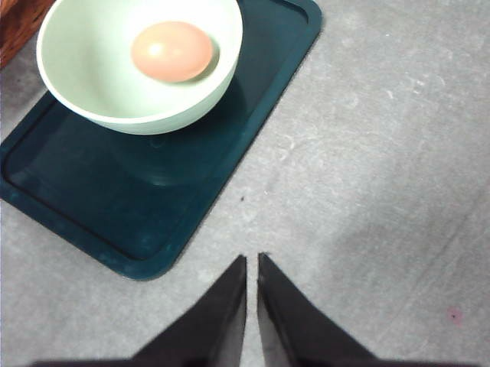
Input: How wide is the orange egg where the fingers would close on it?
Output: Approximately 5.8 cm
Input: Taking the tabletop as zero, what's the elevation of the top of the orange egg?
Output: Approximately 4.3 cm
